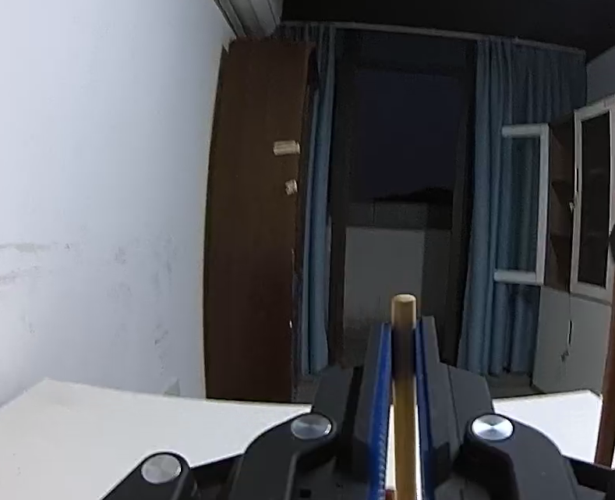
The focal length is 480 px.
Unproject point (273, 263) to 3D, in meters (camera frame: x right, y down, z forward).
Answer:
(-0.164, 0.065, 2.334)

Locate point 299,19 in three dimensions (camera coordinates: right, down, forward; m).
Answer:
(-0.111, -1.604, 3.109)

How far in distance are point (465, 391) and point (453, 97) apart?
3.51 m

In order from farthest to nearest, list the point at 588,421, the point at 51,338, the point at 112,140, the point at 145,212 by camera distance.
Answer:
the point at 145,212 > the point at 112,140 > the point at 51,338 > the point at 588,421

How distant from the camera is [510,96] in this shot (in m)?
2.98

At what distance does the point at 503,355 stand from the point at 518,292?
1.486 feet

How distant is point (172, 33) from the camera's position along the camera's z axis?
165.2cm

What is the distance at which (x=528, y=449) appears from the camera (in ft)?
0.23

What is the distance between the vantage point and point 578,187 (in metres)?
2.33

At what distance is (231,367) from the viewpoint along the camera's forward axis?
2392 millimetres

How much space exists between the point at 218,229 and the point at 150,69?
985 millimetres

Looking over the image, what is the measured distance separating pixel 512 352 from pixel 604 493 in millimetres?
3292

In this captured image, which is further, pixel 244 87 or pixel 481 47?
pixel 481 47

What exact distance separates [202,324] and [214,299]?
13.8cm

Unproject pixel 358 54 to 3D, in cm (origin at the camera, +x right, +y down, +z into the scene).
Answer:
(33.2, -140.5, 323.7)

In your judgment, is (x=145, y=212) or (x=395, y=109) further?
(x=395, y=109)

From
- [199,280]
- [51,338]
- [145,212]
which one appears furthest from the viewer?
[199,280]

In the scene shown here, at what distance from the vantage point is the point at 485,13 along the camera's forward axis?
109.83 inches

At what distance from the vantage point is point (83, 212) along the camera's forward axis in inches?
47.23

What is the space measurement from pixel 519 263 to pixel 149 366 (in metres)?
2.40

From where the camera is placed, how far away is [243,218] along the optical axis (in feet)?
7.66

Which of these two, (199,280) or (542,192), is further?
(542,192)

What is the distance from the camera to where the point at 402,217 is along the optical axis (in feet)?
11.20
